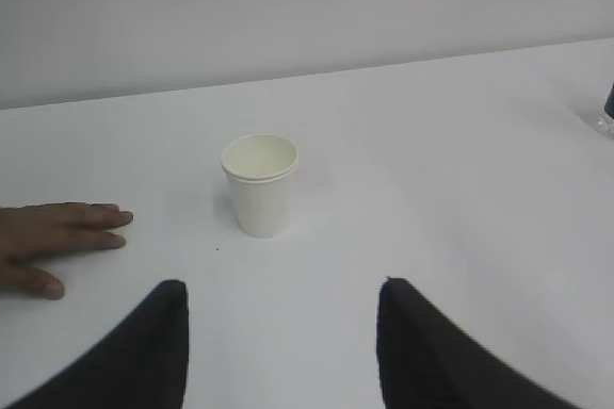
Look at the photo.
Q1. How far is the small white paper cup seen at (260,184) from my fingertips? Round it. Spell it out.
A1. Fourteen inches.

